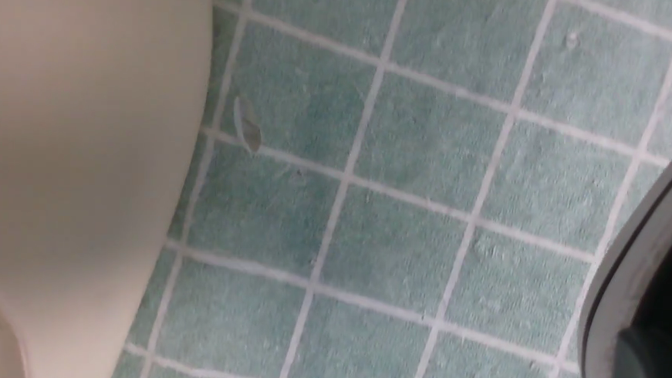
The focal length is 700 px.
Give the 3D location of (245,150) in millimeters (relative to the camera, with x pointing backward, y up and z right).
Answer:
(-243, 13, -31)

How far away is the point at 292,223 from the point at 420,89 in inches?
2.56

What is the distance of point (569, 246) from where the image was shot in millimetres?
251

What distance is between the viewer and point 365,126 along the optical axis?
243 millimetres

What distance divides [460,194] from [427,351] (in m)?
0.060

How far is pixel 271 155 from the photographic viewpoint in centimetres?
24.5

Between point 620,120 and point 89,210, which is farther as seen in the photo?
point 620,120

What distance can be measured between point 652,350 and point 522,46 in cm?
15.7

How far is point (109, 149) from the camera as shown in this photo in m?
0.203

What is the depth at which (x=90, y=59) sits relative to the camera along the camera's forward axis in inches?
7.65

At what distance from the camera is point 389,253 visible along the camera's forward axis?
0.251 meters

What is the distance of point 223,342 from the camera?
10.06 inches

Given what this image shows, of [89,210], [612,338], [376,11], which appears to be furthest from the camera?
[376,11]

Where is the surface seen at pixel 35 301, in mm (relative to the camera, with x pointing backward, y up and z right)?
(-194, -30, -81)

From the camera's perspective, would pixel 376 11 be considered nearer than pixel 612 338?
No

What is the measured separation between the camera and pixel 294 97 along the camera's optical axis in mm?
241

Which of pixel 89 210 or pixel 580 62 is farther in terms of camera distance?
pixel 580 62

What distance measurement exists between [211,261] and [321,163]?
0.053 m

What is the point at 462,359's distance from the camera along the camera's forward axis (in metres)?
0.257

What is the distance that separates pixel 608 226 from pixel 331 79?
11.3 cm

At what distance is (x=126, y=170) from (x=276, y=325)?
0.268 feet

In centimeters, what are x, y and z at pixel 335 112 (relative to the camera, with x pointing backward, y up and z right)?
(-24.2, 2.6, 0.0)

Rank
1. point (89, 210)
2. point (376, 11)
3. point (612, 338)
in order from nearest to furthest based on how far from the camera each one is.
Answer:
1. point (612, 338)
2. point (89, 210)
3. point (376, 11)
